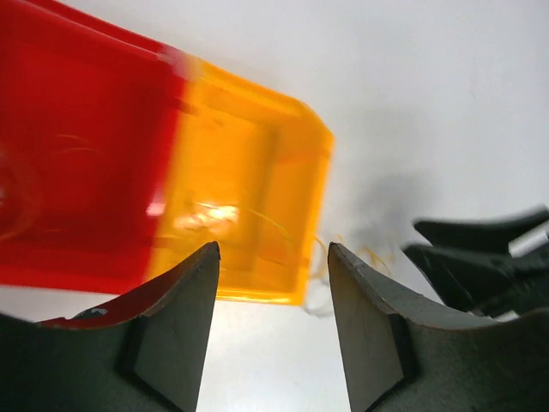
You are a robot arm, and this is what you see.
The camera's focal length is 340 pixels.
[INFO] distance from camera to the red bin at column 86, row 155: 0.255 meters
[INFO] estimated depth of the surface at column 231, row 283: 0.252 meters
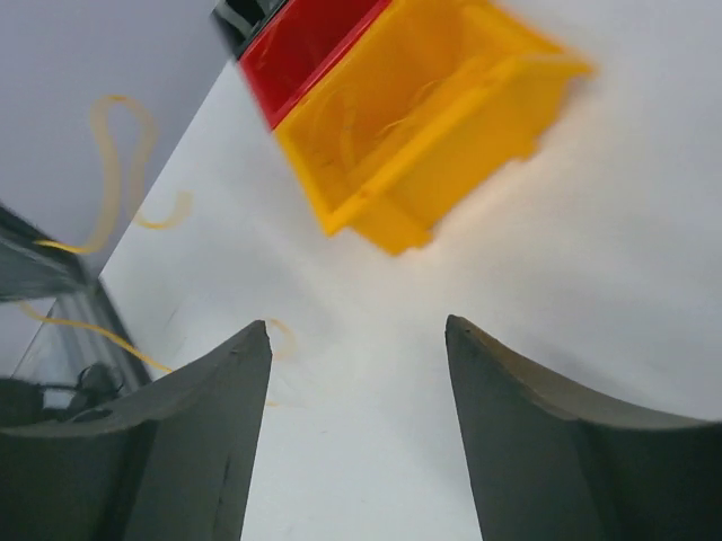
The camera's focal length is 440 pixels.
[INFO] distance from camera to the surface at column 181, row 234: 0.515 meters
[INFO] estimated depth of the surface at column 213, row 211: 0.491 meters
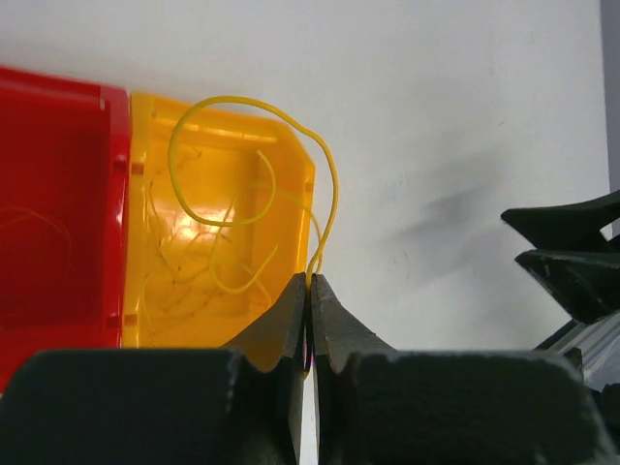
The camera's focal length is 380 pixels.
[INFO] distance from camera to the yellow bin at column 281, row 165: 0.295 meters
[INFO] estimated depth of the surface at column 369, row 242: 0.399 meters
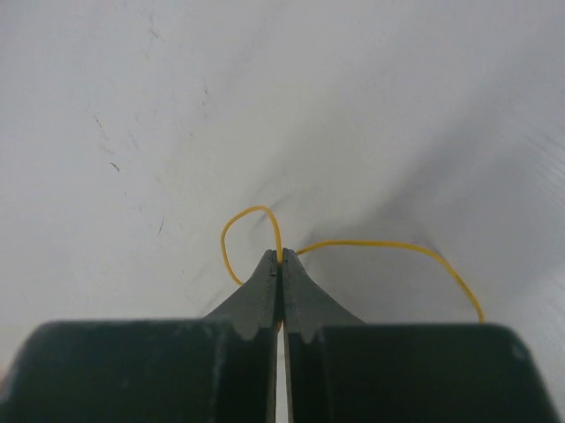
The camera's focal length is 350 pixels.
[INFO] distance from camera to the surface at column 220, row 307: 0.084 meters
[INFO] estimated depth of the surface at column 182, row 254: 0.229 meters
